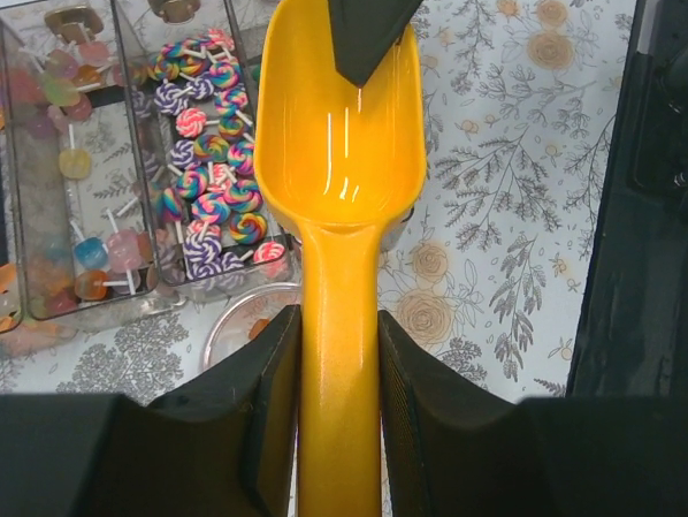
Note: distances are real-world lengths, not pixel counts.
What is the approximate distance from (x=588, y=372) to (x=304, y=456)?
0.270m

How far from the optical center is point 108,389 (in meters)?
0.305

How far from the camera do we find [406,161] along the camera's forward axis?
158mm

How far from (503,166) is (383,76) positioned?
211mm

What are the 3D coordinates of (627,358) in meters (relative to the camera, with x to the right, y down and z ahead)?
(0.201, 0.071, 0.318)

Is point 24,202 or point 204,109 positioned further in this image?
point 204,109

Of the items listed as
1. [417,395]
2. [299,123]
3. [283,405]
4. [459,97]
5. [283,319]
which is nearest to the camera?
[417,395]

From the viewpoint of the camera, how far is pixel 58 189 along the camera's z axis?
0.334 meters

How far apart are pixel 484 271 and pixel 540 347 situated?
0.066m

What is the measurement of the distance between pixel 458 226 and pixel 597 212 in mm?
110

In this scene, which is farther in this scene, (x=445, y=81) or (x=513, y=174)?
(x=445, y=81)

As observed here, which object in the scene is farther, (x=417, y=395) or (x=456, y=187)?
(x=456, y=187)

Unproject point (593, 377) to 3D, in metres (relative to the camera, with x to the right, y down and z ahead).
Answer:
(0.174, 0.083, 0.314)

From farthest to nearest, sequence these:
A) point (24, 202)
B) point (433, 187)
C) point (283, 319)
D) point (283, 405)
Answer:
point (433, 187), point (24, 202), point (283, 319), point (283, 405)

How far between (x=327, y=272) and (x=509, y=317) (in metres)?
0.233

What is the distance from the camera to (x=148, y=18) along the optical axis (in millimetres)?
391

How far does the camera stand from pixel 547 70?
384mm

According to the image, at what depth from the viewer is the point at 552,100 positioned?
1.233 ft

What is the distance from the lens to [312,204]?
0.160m

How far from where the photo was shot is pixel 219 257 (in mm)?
324

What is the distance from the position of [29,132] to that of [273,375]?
1.059ft

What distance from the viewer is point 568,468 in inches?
1.21

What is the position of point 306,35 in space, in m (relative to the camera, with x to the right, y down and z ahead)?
(-0.014, -0.086, 0.174)
